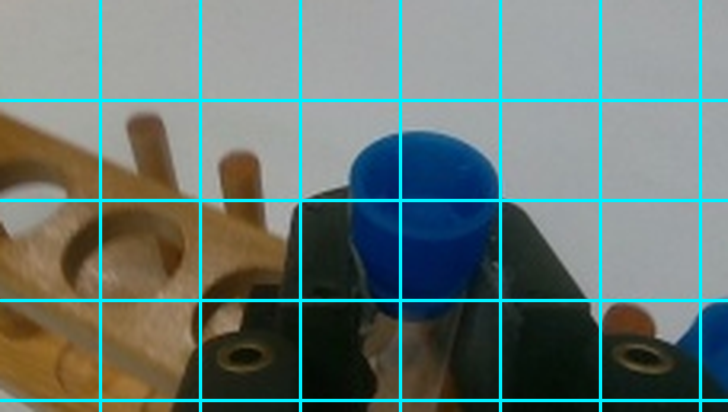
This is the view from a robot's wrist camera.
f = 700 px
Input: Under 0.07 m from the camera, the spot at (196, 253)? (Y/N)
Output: N
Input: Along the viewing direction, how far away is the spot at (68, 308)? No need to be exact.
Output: About 0.12 m.
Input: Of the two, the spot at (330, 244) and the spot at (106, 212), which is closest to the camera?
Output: The spot at (330, 244) is closest.
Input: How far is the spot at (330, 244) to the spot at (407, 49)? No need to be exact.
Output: About 0.24 m apart.
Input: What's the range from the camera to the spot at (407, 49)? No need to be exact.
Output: That's 0.31 m.
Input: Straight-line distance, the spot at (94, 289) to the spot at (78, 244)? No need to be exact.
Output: About 0.01 m apart.
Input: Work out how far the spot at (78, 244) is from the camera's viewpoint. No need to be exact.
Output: The camera is 0.13 m from the spot at (78, 244).
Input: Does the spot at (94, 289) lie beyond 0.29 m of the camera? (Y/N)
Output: N
